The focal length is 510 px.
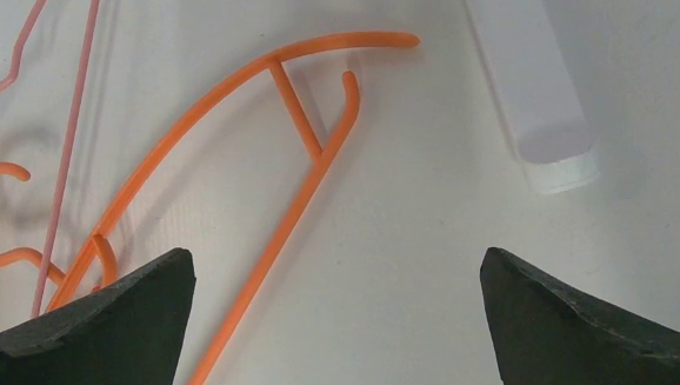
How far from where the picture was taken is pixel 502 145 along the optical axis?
23.1 centimetres

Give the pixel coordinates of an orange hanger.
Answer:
(212, 99)

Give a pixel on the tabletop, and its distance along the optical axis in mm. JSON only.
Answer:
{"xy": [405, 329], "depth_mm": 230}

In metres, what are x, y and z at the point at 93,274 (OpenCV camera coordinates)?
(-0.133, 0.045, 0.273)

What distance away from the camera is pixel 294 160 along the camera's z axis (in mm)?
258

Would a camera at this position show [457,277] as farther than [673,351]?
Yes

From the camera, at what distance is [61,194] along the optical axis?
28.8 centimetres

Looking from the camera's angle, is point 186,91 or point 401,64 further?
point 186,91

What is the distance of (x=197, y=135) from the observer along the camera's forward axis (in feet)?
0.91

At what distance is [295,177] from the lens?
0.26 meters

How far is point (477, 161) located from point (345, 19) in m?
0.10

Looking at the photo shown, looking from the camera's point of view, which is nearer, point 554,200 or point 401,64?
point 554,200

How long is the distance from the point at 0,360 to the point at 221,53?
234 mm

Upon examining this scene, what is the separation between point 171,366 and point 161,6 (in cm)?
23.6

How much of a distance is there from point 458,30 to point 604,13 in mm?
65

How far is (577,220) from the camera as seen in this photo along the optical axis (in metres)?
0.22

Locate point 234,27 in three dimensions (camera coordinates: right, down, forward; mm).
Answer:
(-58, -91, 280)

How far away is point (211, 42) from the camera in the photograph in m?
0.28

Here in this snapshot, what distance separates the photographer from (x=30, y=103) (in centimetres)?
31.4
